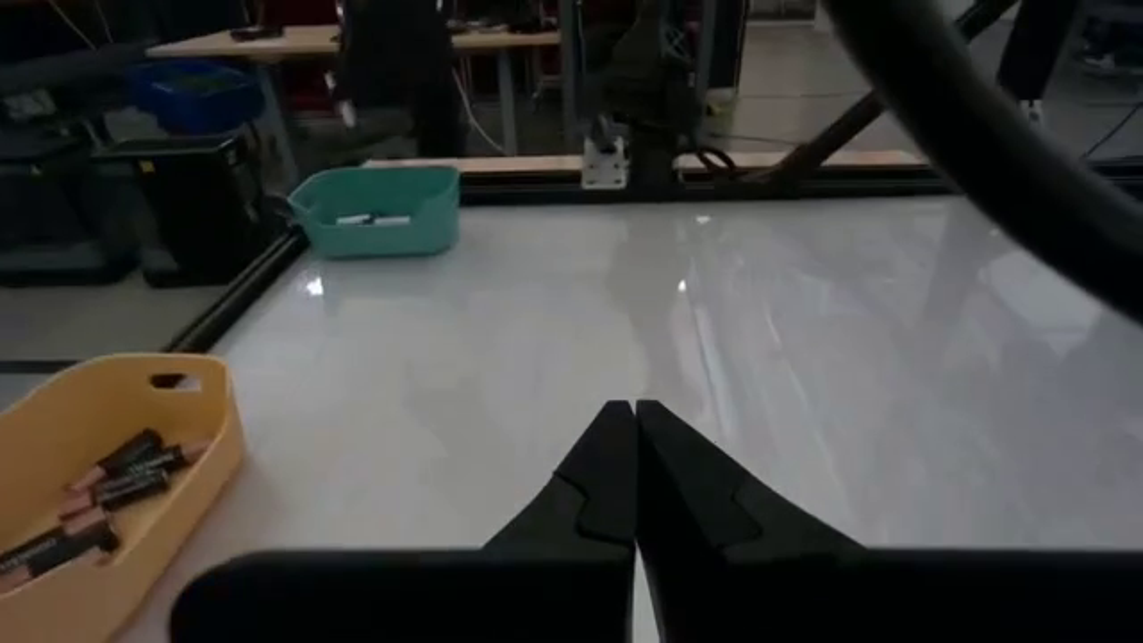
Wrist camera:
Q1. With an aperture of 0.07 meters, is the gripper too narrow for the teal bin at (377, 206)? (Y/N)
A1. Y.

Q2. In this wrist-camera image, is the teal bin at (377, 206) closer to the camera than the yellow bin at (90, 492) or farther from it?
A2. farther

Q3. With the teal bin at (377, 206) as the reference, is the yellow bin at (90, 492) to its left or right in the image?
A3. left

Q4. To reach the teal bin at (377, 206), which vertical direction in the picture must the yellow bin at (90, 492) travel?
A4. up

